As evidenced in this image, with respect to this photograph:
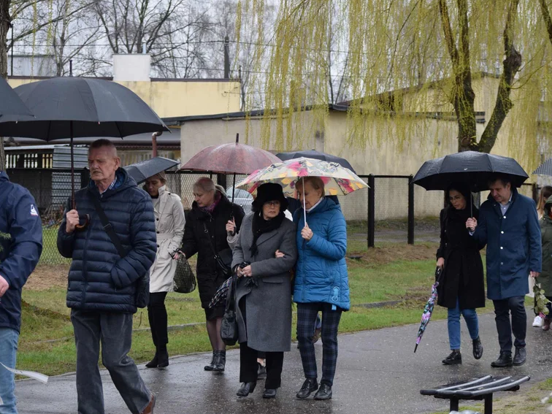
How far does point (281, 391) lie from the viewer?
9.32m

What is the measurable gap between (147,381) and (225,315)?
1.16 meters

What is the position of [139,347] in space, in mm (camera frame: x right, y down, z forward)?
(-1505, 1541, 11727)

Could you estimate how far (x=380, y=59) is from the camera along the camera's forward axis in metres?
17.5

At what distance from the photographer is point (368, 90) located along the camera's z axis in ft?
58.6

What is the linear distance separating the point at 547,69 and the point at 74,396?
1238 cm

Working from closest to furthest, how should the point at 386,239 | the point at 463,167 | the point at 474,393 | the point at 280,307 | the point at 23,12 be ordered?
1. the point at 474,393
2. the point at 280,307
3. the point at 463,167
4. the point at 23,12
5. the point at 386,239

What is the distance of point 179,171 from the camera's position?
12.6m

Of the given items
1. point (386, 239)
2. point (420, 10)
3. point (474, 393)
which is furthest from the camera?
point (386, 239)

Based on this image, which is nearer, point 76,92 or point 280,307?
point 76,92

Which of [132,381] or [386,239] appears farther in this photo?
[386,239]

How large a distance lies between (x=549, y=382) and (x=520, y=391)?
1.44ft

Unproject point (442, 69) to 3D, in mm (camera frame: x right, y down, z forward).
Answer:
(2736, -2272, 17591)

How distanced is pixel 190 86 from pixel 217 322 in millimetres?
46270

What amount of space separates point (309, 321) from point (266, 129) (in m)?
11.6

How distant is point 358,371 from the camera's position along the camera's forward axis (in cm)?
1045

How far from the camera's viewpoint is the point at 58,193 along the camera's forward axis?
22734 millimetres

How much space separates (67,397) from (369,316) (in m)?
6.73

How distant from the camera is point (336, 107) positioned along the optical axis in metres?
33.4

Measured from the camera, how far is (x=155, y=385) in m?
9.46

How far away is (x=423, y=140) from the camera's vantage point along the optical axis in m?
19.8

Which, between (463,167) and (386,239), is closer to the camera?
(463,167)

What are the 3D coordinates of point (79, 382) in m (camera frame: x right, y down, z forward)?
(-1.30, 1.16, 7.06)
